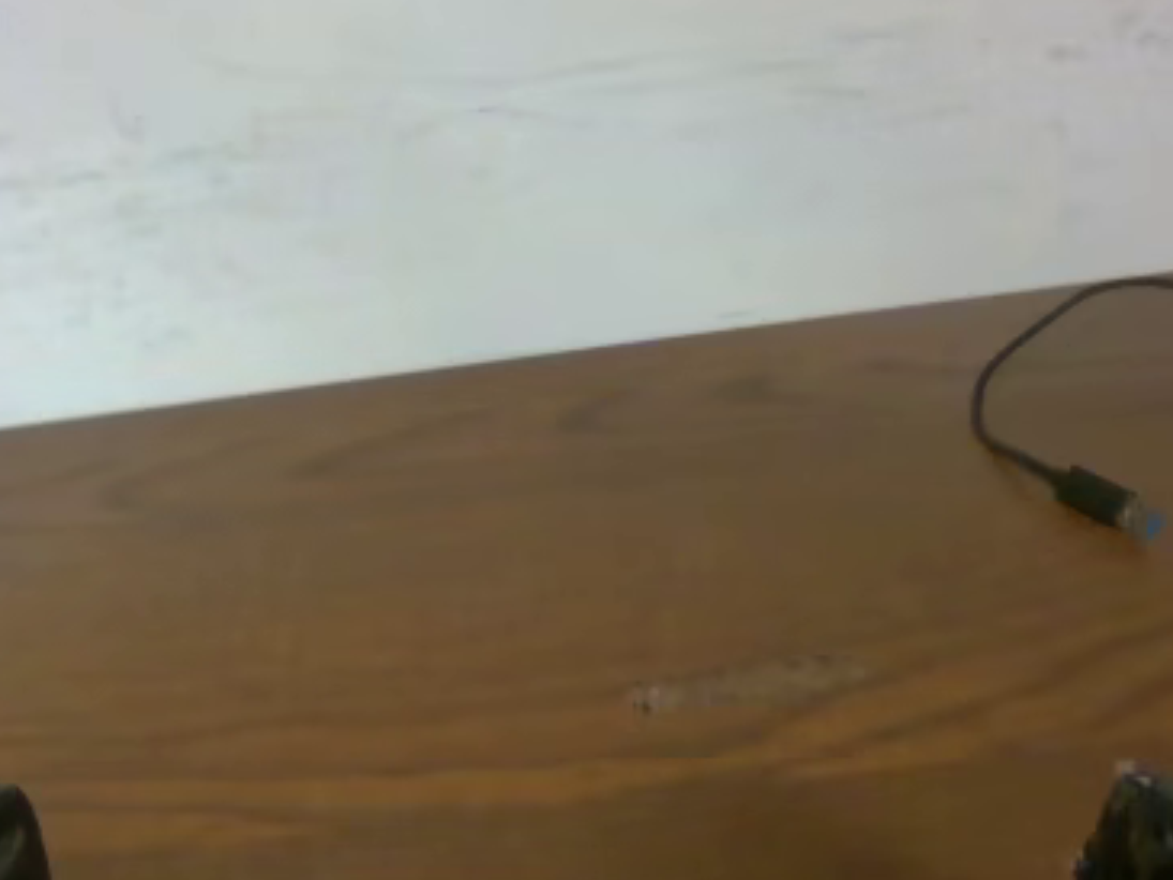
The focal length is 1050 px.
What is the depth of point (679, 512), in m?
0.457
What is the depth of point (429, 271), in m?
0.590
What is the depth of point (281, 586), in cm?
45.0
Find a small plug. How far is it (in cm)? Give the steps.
Pixel: (1094, 496)
Opposite edges: (1061, 479), (1158, 528)
Span in the image = √((1158 - 1061)² + (528 - 479)²) = 109 px
Real span ≈ 4.0 cm
Distance from the camera = focal length · real span / span in the image = 1050 · 4.0 / 109 = 38.5 cm
